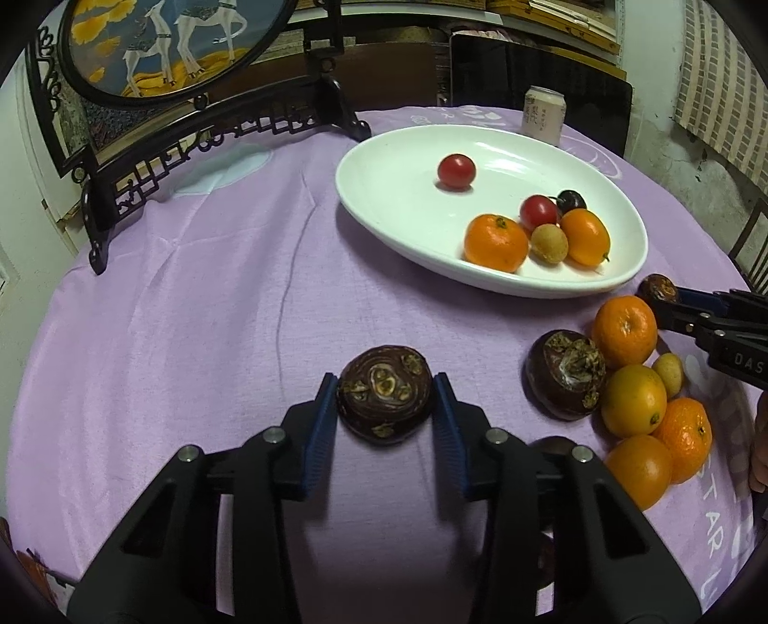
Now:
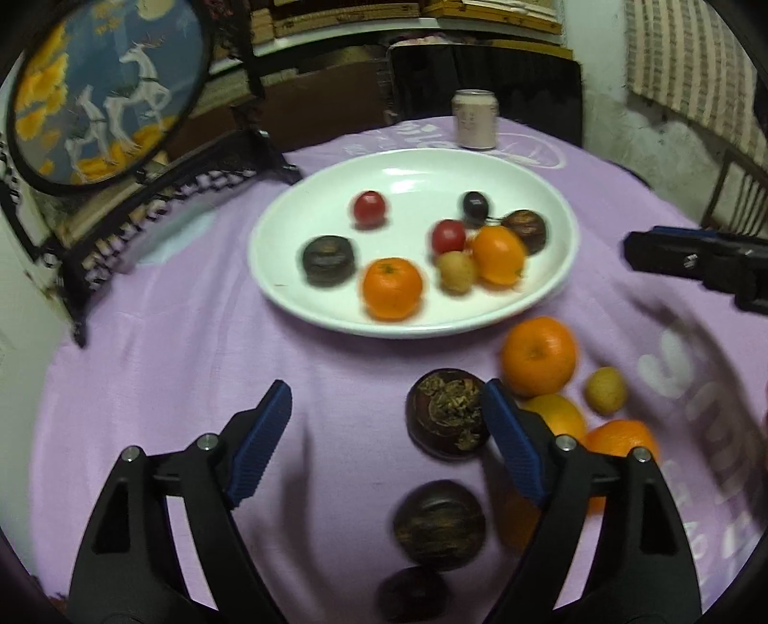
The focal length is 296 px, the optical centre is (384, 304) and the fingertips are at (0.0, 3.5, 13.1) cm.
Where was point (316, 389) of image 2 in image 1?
[413, 337]
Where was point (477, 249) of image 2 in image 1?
[568, 228]
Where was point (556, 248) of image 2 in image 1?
[632, 245]
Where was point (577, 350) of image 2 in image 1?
[655, 331]
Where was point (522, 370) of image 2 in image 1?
[617, 339]
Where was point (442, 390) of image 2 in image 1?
[572, 346]
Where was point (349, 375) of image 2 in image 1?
[447, 325]
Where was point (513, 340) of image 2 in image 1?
[609, 310]
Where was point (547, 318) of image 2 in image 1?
[636, 298]
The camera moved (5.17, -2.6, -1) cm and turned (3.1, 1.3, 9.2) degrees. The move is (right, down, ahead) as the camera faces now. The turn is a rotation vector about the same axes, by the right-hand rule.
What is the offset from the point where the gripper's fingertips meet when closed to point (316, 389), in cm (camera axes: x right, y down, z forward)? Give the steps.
Match in image 1: (413, 337)
Lens distortion: small
With the camera's turn undone = (413, 337) rotated by (-3.1, -1.3, -9.2) degrees = (413, 349)
Parallax in x = 413 - 316 = 97 px
Pixels from centre = 413 - 384 = 29 px
Depth = (focal length × move right - pixels from centre × move ahead) / parallax = (296 × 5.17 - 29 × (-1)) / 97 = (1530.32 - (-29)) / 97 = 1559.32 / 97 = 16.1 cm
Right of the camera ≈ -3.9 cm
Down from the camera ≈ 4.9 cm
From the fingertips = (right, down, depth) - fingertips = (-3.9, 4.9, 16.1) - (0.0, 3.5, 13.1) = (-3.9, 1.4, 3.0) cm
If I closed now, would that point be between the fingertips? no
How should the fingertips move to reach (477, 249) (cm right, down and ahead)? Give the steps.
Match in image 1: (568, 228)
Lens distortion: too large to triangulate
Depth ≈ 17.1 cm
Right of the camera ≈ 5.6 cm
Down from the camera ≈ -3.4 cm
From the fingertips = (right, down, depth) - fingertips = (5.6, -3.4, 17.1) - (0.0, 3.5, 13.1) = (5.6, -6.9, 4.0) cm
If I closed now, would that point be between the fingertips? no
